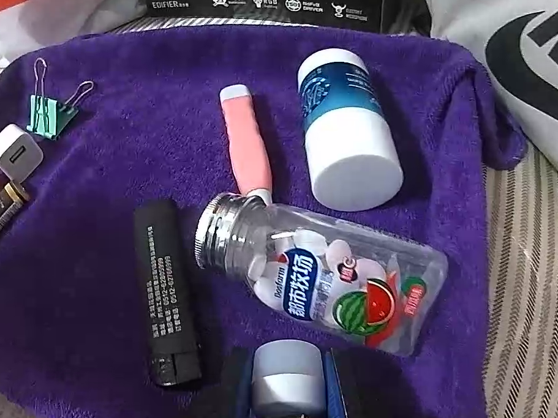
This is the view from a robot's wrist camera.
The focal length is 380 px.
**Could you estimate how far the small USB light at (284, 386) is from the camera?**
approximately 10.3 centimetres

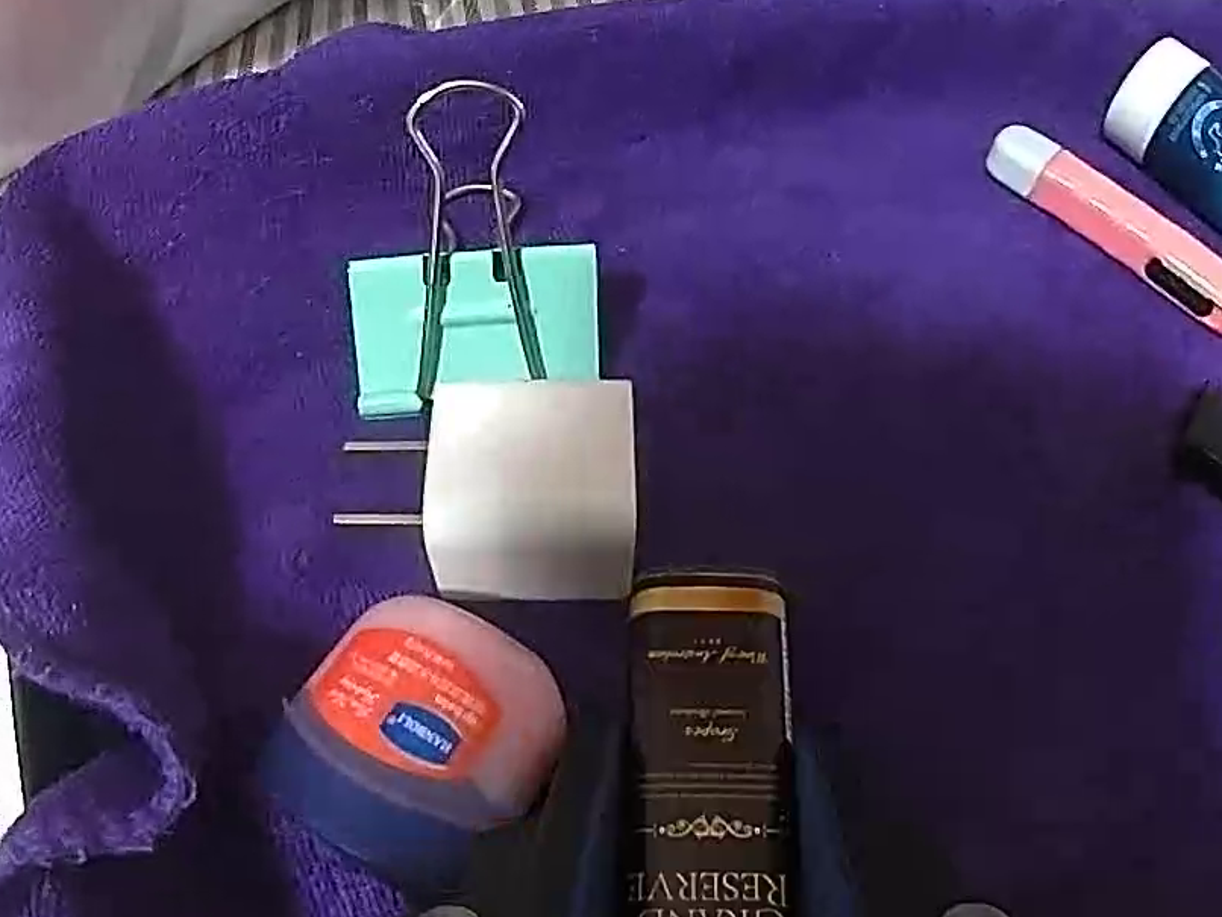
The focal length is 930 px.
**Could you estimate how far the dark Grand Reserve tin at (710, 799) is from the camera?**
approximately 11.3 centimetres

